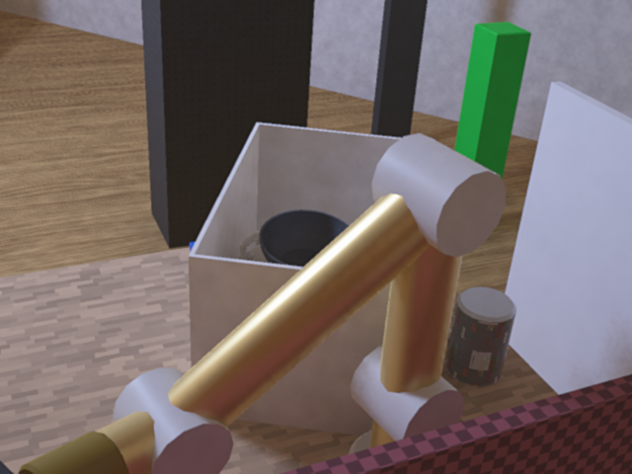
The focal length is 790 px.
camera range to the can at (480, 336): 38.1 in
distant one of the spot at (40, 464), the spot at (494, 300): the spot at (494, 300)
viewer distance to the spot at (278, 417): 36.4 in
